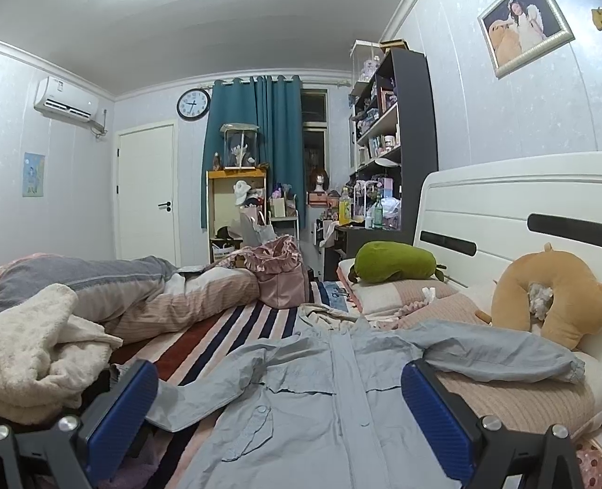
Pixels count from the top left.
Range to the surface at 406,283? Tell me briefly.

The camera is separated from the surface at 406,283 by 1.10 meters.

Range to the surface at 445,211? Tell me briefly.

The camera is separated from the surface at 445,211 by 1.30 meters.

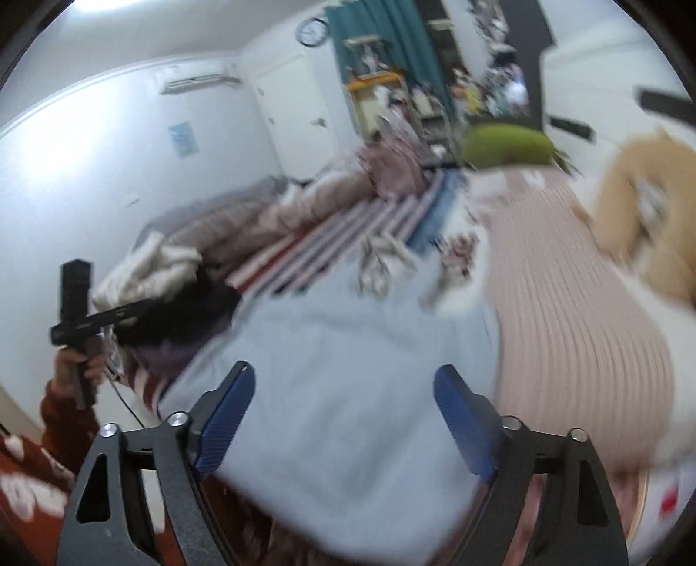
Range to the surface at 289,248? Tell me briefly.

The camera is separated from the surface at 289,248 by 0.91 meters.

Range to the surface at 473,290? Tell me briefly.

The camera is separated from the surface at 473,290 by 0.44 meters.

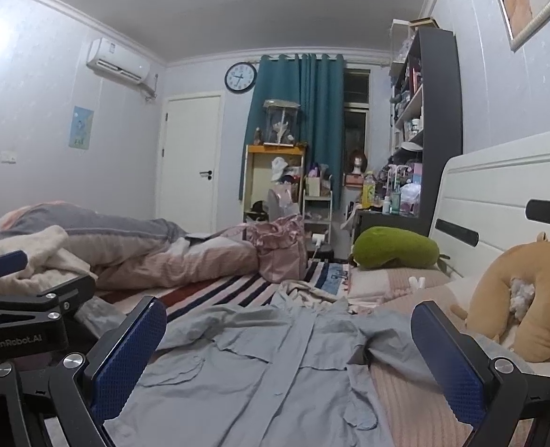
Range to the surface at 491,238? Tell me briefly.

The camera is separated from the surface at 491,238 by 0.78 meters.

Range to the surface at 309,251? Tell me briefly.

The camera is separated from the surface at 309,251 by 2.10 meters.

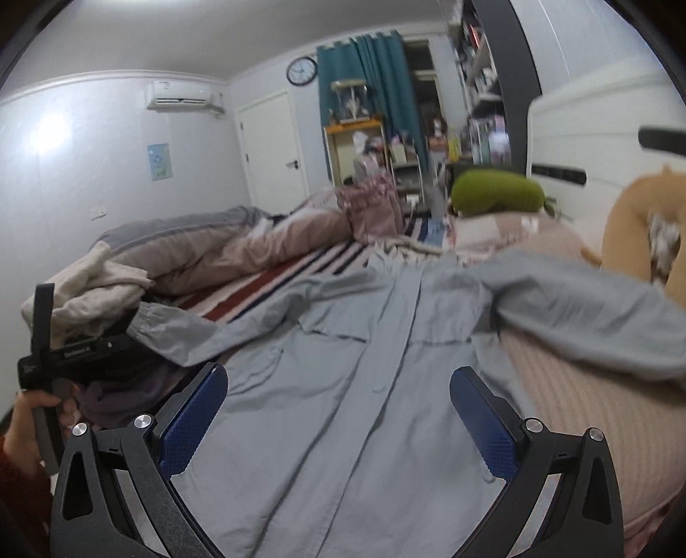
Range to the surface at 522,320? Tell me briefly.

The camera is separated from the surface at 522,320 by 0.29 meters.

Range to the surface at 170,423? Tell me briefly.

The camera is separated from the surface at 170,423 by 0.07 meters.

